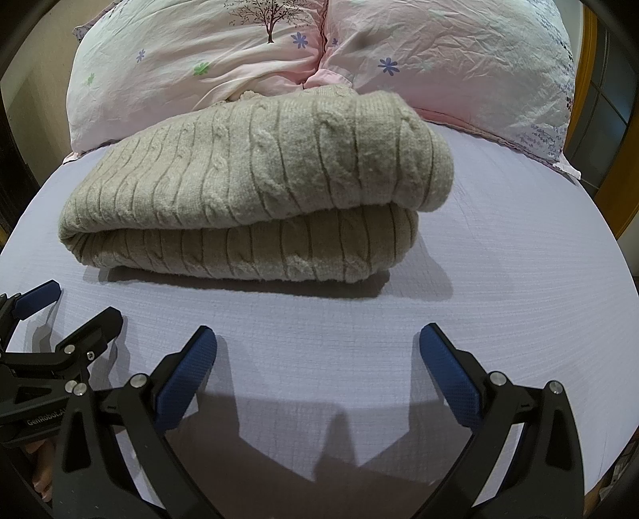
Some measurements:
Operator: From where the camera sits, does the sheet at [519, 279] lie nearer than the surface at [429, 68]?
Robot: yes
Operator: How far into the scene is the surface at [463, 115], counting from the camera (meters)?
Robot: 0.248 m
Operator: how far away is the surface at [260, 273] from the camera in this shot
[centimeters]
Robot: 11.7 cm
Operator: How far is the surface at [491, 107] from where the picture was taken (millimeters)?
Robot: 220 mm
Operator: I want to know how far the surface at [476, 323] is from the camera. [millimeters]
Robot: 114 mm
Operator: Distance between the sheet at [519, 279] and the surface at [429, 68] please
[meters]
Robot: 0.256 m
